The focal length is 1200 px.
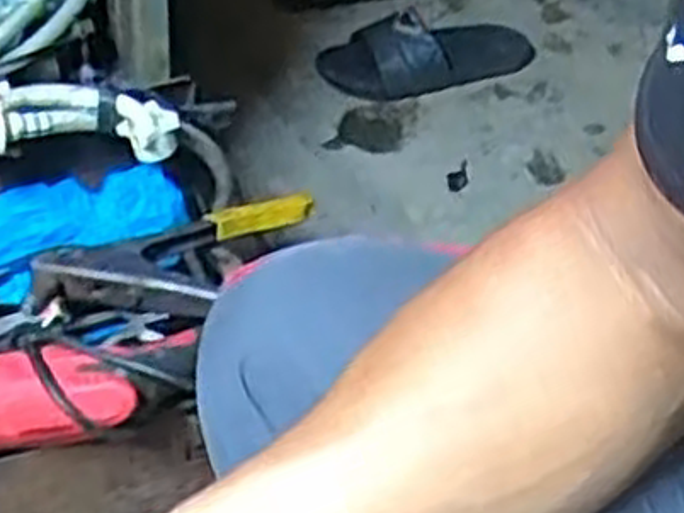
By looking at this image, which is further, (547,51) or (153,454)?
(547,51)

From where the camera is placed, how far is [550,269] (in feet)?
1.46

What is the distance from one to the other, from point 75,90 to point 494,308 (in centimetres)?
50.9

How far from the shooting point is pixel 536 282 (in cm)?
44.3

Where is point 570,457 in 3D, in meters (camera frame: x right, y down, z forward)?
(0.082, 0.072, 0.431)

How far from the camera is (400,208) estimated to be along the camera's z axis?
1.22m

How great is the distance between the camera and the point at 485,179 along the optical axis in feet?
4.14

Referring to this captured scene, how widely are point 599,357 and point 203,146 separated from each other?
57.7 cm

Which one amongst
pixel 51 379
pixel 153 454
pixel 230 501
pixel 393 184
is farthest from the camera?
pixel 393 184

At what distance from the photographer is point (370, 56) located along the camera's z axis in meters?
1.33

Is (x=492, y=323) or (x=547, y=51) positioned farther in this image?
(x=547, y=51)

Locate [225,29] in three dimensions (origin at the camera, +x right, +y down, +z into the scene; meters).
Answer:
(-0.154, -0.301, 1.585)

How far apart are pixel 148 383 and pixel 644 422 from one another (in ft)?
1.38

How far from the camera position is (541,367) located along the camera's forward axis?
0.43 meters

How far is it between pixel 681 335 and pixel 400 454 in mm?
111

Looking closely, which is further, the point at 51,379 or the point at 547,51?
the point at 547,51

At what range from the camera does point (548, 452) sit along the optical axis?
1.411ft

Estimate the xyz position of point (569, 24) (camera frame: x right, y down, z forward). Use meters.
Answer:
(0.283, -0.289, 1.475)

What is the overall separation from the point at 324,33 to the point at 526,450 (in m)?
1.05

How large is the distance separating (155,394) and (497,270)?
38.6 cm

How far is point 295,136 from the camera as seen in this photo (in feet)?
4.15

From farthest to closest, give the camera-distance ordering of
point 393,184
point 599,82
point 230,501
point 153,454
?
point 599,82 → point 393,184 → point 153,454 → point 230,501

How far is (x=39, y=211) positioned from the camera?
0.92 meters
